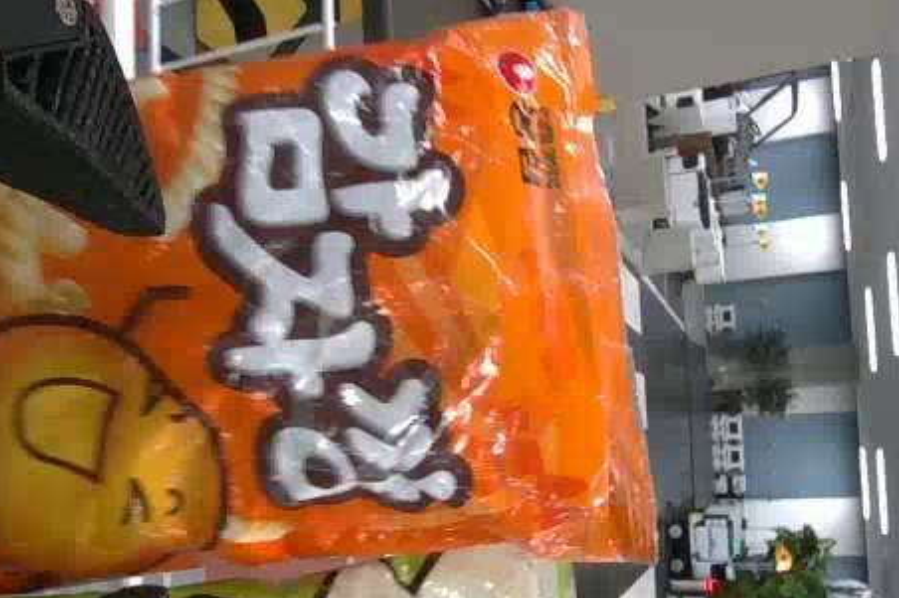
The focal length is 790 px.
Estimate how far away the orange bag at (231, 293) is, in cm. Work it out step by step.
Physical size ≈ 13.6 cm
Edge pixels: (209, 67), (259, 571)
Size in pixels = sqrt((259 - 209)^2 + (571 - 67)^2) = 506 px
Depth = focal length * physical size / size in pixels = 790 * 13.6 / 506 = 21.2 cm
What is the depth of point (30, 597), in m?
0.211
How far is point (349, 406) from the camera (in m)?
0.202
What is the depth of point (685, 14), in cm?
172.6
